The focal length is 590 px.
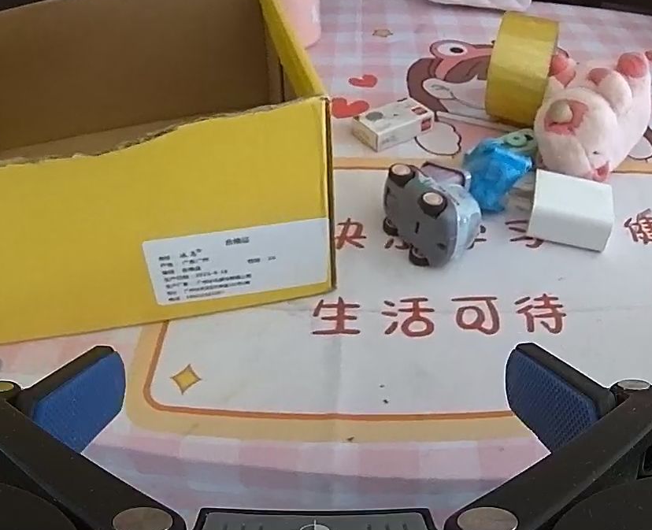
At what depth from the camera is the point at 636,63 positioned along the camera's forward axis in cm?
33.3

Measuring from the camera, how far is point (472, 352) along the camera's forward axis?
28.3cm

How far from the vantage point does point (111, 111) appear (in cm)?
42.9

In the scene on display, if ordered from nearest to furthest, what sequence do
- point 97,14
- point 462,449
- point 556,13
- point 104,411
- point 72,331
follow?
point 104,411 → point 462,449 → point 72,331 → point 97,14 → point 556,13

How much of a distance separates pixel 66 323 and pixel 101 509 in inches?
9.82

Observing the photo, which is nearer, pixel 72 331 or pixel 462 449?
pixel 462 449

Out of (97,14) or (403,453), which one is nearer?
(403,453)

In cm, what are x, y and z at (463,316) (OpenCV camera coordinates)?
(7.1, 2.7, 30.0)

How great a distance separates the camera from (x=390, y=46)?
532 mm

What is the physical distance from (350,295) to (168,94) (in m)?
0.235

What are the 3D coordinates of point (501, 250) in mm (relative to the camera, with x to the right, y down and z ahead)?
(103, -8, 333)

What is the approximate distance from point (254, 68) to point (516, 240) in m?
0.240

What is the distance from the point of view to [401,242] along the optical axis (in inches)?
13.41

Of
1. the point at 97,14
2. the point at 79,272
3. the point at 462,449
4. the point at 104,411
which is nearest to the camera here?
the point at 104,411

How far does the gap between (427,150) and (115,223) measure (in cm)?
23.6

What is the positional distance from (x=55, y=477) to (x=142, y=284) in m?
0.218

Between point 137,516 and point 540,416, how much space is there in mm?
90

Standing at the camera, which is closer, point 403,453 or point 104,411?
point 104,411

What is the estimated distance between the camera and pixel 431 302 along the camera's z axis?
0.307 meters

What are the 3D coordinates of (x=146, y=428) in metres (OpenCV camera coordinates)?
(-0.083, 0.077, 0.257)

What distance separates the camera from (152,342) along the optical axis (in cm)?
29.2

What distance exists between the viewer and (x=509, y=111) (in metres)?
0.401

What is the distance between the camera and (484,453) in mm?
244
